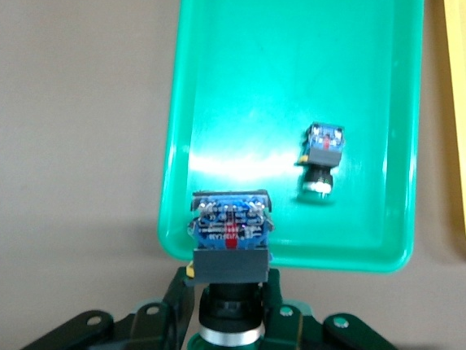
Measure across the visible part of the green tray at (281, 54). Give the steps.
True span: about 25.0 cm
Edge pixels: (170, 114), (417, 125)
Apparent span = sqrt((417 - 170)^2 + (125 - 114)^2) = 247 px
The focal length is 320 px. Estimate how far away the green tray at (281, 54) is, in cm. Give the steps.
Depth = focal length * true span / apparent span = 320 * 25.0 / 247 = 32.4 cm
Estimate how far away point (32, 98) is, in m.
0.324
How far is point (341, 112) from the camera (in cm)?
34.2
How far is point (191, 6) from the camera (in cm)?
31.6
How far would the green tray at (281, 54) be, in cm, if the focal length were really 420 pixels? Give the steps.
Depth = focal length * true span / apparent span = 420 * 25.0 / 247 = 42.5 cm
